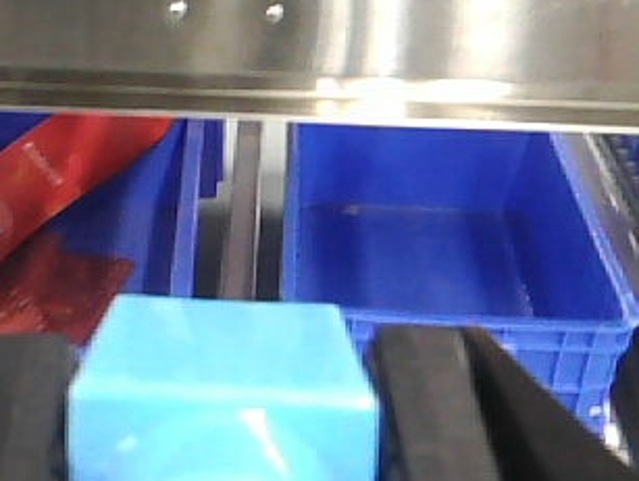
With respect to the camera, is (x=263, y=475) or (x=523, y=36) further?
(x=523, y=36)

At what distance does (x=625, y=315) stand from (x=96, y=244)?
1.959ft

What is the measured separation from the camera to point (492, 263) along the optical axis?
4.258 feet

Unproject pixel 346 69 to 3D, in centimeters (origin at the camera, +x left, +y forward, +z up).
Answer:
(-1.6, 62.1, 10.2)

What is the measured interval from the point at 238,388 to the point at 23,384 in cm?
2.1

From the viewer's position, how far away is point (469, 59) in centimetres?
61.6

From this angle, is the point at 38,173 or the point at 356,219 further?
the point at 356,219

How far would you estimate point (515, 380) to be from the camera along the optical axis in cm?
10.6

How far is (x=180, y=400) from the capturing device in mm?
99

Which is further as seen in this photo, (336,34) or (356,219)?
(356,219)

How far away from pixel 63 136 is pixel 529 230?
0.560 m

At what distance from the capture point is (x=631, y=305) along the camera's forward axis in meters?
1.053

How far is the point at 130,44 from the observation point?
0.604m

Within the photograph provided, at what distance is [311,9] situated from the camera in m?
0.588

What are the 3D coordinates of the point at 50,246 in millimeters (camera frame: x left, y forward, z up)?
(324, 1248, -9)

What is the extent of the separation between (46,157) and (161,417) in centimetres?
109.2

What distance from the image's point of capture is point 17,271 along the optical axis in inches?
47.88
